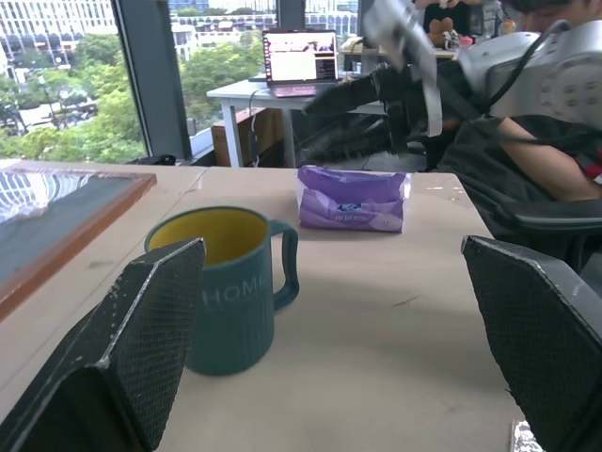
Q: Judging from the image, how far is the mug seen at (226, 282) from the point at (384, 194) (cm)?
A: 24.4 cm
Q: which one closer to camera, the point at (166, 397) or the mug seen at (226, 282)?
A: the point at (166, 397)
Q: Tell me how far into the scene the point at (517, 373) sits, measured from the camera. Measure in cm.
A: 7.7 cm
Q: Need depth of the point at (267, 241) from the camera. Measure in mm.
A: 234 mm
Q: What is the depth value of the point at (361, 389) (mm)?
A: 236 mm
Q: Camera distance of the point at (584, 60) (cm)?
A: 24.7 cm
